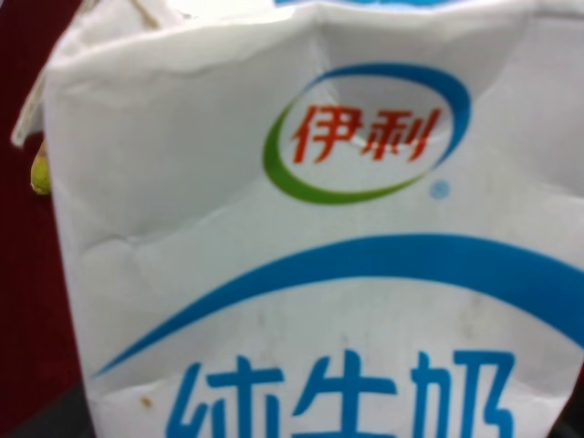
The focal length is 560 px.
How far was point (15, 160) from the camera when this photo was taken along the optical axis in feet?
1.410

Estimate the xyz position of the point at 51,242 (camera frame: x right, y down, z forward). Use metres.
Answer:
(-0.177, 0.016, 0.409)

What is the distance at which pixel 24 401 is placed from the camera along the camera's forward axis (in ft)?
1.247

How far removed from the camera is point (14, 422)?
0.379 meters

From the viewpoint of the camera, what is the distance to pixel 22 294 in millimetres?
399

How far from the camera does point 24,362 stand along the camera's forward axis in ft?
1.266

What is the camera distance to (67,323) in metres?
0.390

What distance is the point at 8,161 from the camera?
0.430m

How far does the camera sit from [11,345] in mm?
390

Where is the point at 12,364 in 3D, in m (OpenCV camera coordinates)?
(-0.194, 0.099, 0.387)

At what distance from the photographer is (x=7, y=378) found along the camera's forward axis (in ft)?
1.263

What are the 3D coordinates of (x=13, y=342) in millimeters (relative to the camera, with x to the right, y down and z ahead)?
(-195, 85, 390)
